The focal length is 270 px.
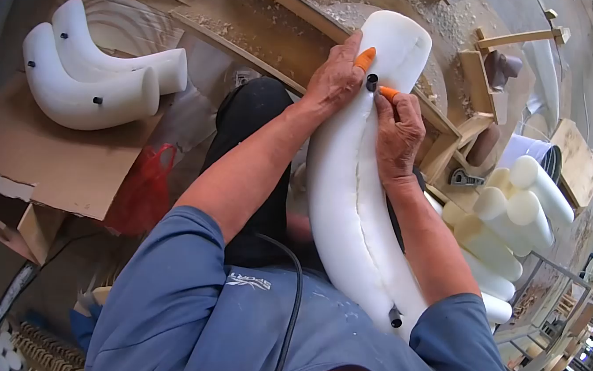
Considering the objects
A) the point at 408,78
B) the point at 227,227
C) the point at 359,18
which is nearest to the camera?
the point at 227,227

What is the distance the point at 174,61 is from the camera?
641 millimetres

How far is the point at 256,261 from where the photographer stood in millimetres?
387

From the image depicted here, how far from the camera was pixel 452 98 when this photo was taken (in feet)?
1.987

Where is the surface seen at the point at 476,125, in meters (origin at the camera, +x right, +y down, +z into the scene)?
(0.466, -0.168, 0.585)

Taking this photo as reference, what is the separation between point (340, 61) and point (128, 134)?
0.636m

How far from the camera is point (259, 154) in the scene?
0.329 metres

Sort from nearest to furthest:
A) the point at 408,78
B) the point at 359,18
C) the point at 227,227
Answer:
the point at 227,227
the point at 408,78
the point at 359,18

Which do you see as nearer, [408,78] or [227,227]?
[227,227]

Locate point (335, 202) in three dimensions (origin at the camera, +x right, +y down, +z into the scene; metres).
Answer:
(0.055, 0.024, 0.385)

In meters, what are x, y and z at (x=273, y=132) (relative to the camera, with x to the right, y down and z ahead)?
(-0.031, -0.066, 0.339)

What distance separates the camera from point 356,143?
376mm

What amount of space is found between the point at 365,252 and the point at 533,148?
109.2 cm

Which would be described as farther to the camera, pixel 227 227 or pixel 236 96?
pixel 236 96

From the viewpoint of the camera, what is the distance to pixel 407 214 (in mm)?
367

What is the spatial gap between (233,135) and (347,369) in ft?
1.093

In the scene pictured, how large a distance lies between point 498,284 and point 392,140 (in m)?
1.229

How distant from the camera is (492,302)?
0.946 m

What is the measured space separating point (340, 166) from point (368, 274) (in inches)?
6.46

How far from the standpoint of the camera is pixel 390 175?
372mm

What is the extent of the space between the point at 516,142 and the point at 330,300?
1.174m

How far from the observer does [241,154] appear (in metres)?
0.331
